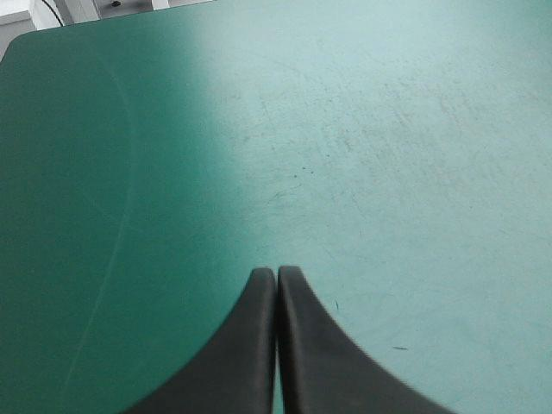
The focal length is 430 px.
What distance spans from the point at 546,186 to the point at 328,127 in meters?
0.201

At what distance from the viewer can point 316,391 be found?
6.3 cm

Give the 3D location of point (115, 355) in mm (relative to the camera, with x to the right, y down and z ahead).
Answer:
(-106, 115, 290)

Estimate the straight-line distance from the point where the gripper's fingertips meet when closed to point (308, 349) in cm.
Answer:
4.4

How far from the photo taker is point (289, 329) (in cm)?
8.6

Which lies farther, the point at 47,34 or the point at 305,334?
the point at 47,34

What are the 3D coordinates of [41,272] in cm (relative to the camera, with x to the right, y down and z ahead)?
(-17.9, 6.8, 33.5)

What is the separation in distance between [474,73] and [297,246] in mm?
310

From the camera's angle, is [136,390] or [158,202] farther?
[158,202]

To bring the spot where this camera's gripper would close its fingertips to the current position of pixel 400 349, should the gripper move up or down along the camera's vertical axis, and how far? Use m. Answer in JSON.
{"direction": "down", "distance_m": 0.078}

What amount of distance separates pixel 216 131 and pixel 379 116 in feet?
0.555

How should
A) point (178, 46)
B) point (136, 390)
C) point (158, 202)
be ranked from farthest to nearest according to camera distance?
point (178, 46) → point (158, 202) → point (136, 390)

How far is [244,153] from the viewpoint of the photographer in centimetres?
41.6

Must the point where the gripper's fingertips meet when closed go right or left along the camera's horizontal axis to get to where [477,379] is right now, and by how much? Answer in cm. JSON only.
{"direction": "right", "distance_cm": 12.8}

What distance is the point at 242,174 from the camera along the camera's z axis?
398 millimetres

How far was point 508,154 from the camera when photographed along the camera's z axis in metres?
0.402

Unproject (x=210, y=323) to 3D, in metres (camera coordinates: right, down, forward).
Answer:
(-0.044, 0.098, 0.302)

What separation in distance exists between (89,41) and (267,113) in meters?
0.284

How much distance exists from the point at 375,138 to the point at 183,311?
0.246 meters

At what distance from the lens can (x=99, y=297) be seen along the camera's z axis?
31.9 cm

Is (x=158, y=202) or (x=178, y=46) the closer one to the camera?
(x=158, y=202)

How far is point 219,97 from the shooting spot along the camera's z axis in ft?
1.572

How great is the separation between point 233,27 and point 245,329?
0.557 meters

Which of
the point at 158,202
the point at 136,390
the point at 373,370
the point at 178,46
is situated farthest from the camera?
the point at 178,46

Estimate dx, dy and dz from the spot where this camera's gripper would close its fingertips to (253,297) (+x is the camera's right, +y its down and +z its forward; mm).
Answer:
(-6, -6, -24)

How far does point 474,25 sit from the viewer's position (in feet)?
1.838

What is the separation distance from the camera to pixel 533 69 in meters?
0.488
